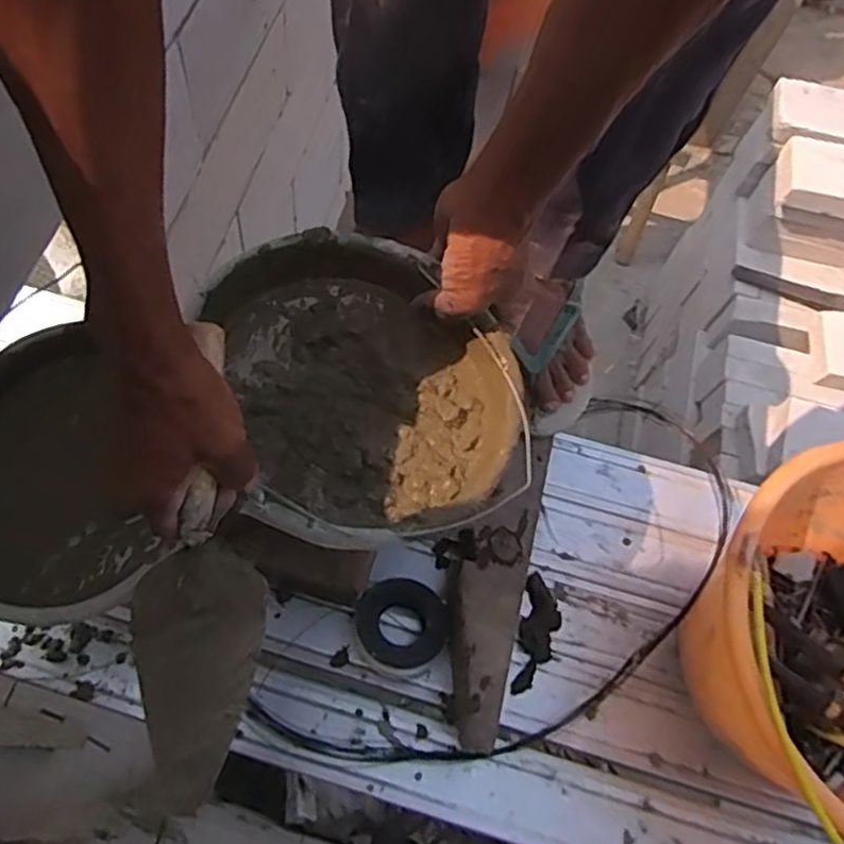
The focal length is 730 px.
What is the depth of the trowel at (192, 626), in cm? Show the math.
Edges: (195, 469), (192, 814)
Physical size ≈ 21.9 cm
Size in the image = √((195 - 192)² + (814 - 469)²) = 345 px
Distance = focal length · physical size / size in the image = 730 · 21.9 / 345 = 46.3 cm
